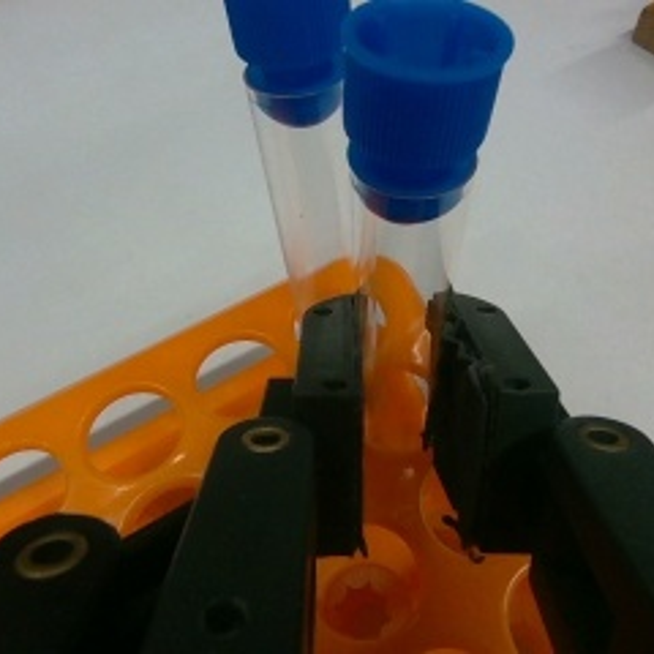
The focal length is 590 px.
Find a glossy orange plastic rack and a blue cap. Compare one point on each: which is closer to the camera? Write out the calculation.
Glossy orange plastic rack: at (410, 600), depth ≈ 8.1 cm
Blue cap: at (426, 47), depth ≈ 5.3 cm
Depths: 5.3 < 8.1
Closer: blue cap
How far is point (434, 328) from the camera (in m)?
0.079
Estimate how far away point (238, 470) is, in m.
0.066
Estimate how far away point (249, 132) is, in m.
0.234
